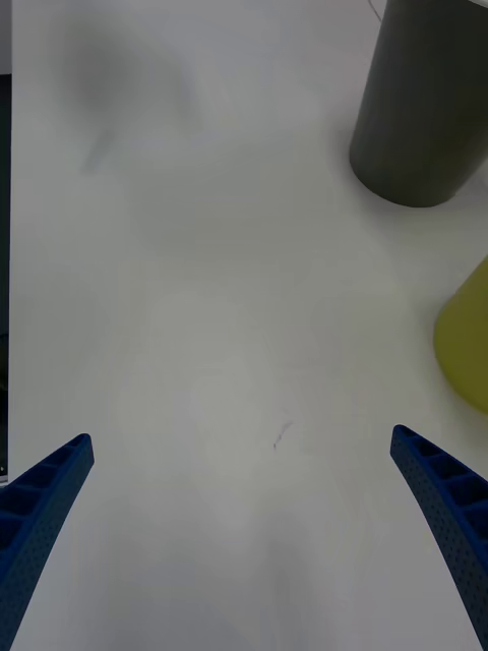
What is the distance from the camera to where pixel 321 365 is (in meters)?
0.409

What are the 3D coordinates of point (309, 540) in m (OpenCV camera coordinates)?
(0.060, 0.182, 0.340)

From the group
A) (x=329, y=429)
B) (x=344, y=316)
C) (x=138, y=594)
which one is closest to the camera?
(x=138, y=594)

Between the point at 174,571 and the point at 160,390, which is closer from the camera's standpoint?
the point at 174,571

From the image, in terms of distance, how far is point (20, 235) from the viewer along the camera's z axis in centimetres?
43.2

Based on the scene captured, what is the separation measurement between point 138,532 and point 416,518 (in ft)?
0.795

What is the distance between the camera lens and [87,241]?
44.2 centimetres

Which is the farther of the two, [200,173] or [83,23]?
[83,23]

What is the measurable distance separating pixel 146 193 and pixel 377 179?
0.286 m

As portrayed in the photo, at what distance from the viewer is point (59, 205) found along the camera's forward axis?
0.457m

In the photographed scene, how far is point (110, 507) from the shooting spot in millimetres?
334

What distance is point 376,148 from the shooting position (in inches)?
18.35

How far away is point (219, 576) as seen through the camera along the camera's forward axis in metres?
0.323

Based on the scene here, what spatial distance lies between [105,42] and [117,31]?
3.4cm

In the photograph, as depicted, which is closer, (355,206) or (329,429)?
(329,429)

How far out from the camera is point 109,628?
0.299 metres

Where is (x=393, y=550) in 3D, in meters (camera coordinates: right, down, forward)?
(0.133, 0.192, 0.341)

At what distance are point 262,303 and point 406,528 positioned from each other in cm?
25.2

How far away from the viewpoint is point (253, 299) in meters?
0.436

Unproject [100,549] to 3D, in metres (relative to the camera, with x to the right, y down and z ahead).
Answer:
(-0.113, 0.179, 0.319)

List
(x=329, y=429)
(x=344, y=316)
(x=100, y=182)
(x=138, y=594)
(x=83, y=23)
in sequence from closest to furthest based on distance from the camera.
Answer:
(x=138, y=594) → (x=329, y=429) → (x=344, y=316) → (x=100, y=182) → (x=83, y=23)

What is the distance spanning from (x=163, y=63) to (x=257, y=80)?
0.144m

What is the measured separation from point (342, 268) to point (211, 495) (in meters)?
0.283
